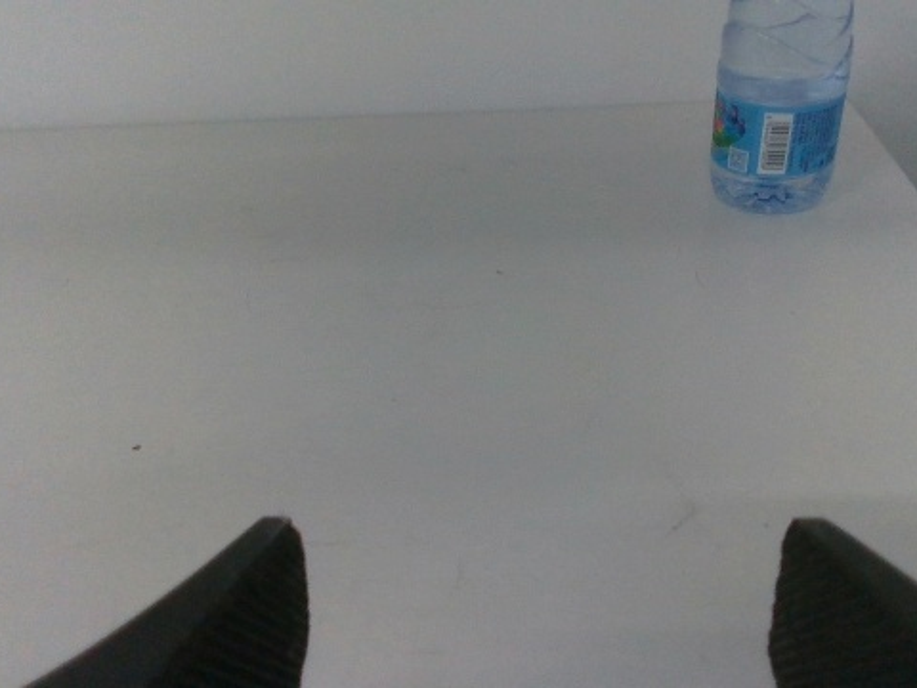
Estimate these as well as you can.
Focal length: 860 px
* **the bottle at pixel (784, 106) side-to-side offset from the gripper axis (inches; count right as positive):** 5.4
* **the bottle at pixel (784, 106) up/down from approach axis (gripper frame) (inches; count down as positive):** -1.2
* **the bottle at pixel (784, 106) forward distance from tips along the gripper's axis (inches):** 13.8
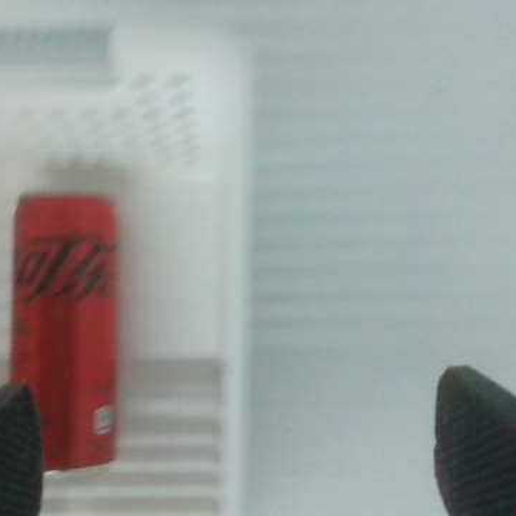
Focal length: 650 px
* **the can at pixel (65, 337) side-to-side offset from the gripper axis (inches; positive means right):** -3.0
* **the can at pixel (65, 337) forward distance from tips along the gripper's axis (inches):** 6.6
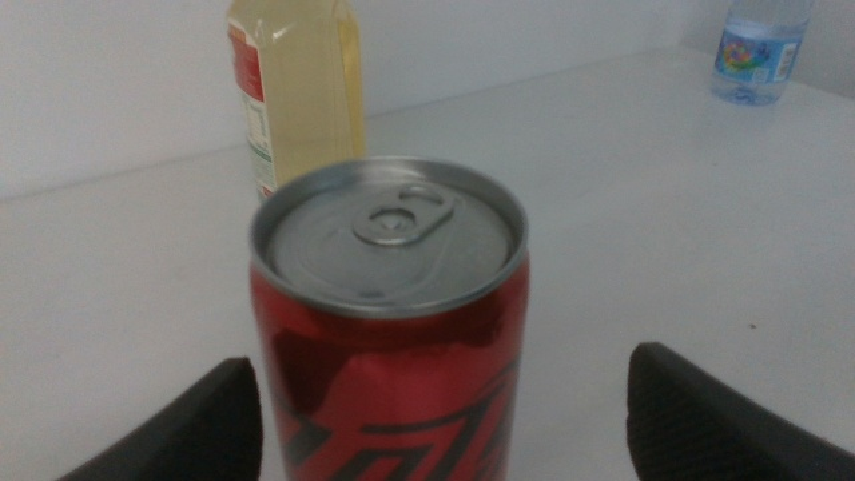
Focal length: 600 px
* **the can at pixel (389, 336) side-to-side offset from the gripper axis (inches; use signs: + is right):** -0.5
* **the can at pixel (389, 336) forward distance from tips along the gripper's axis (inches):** 0.5
